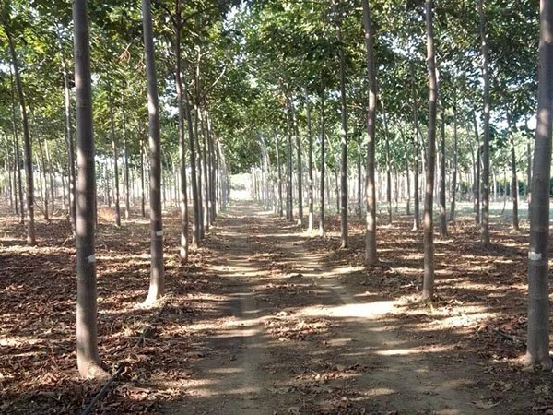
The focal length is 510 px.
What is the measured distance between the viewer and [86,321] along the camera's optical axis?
201 inches

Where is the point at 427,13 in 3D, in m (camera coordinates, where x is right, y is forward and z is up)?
(2.41, 8.03, 3.10)

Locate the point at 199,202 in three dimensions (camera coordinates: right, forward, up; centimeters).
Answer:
(-270, 1801, 18)

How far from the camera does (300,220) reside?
25.0m

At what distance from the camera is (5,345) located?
6143 mm

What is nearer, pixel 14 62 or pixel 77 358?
pixel 77 358

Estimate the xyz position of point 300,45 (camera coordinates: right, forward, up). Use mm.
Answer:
(589, 12635, 4028)

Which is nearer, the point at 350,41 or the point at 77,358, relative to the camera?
the point at 77,358

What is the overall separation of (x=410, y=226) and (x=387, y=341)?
18.5m

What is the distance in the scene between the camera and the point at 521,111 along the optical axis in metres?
16.6

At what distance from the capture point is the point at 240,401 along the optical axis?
470 centimetres

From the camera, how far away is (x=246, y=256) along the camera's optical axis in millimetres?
14630

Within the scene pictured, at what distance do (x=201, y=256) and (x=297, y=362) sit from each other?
8.81 metres

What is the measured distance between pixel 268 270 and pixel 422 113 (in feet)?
38.6

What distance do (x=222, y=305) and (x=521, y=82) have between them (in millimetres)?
13140

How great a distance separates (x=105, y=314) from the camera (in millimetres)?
7765

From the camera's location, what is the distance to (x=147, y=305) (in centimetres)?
829

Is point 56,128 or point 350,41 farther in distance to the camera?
point 56,128

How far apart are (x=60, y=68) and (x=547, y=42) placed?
1572cm

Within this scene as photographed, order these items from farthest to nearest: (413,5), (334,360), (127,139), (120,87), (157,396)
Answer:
1. (127,139)
2. (120,87)
3. (413,5)
4. (334,360)
5. (157,396)

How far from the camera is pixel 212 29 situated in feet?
52.8

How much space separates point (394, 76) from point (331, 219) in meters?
13.7

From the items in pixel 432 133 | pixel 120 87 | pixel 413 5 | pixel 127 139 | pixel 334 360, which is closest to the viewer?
pixel 334 360
